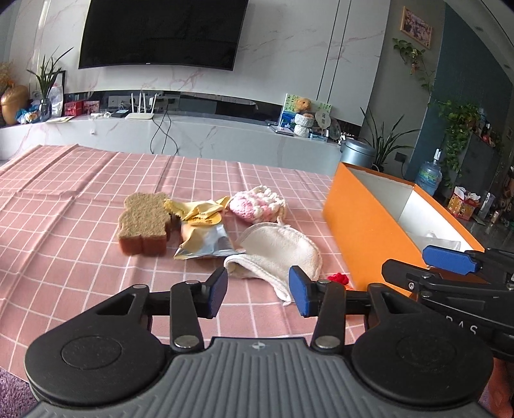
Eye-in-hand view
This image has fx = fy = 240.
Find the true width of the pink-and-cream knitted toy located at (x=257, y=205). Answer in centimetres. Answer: about 9.7cm
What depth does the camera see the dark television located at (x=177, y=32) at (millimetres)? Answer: about 1211mm
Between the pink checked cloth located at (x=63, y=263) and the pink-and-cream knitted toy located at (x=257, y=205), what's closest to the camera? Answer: the pink checked cloth
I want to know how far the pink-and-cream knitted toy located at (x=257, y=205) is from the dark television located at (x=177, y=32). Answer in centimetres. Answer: about 155.7cm
